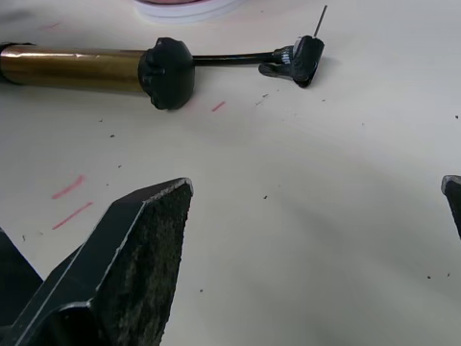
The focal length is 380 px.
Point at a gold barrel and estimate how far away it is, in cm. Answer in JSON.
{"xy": [28, 64], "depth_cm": 26.5}
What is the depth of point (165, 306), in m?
0.079
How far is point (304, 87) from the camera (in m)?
0.244
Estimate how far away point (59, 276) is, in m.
0.059
